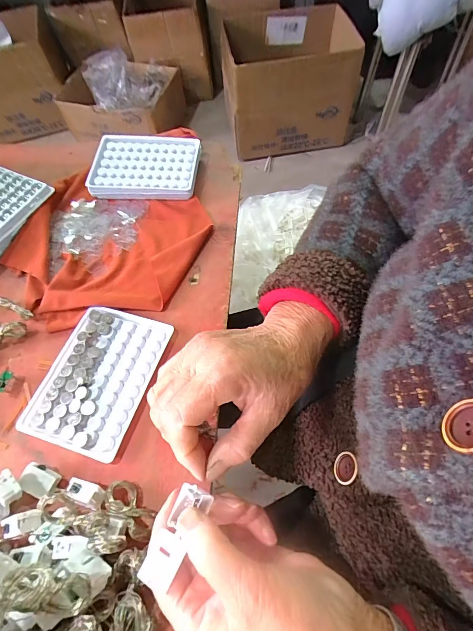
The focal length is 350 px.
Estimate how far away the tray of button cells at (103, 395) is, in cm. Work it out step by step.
Endpoints: (126, 312), (63, 448)
Actual size ≈ 13.7 cm
Apparent size = √((126 − 63)² + (448 − 312)²) = 150 px
Depth = focal length × actual size / apparent size = 350 × 13.7 / 150 = 32.0 cm
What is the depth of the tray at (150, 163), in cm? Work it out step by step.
Endpoints: (91, 166), (198, 169)
Actual size ≈ 13.8 cm
Apparent size = √((198 − 91)² + (169 − 166)²) = 107 px
Depth = focal length × actual size / apparent size = 350 × 13.8 / 107 = 45.1 cm
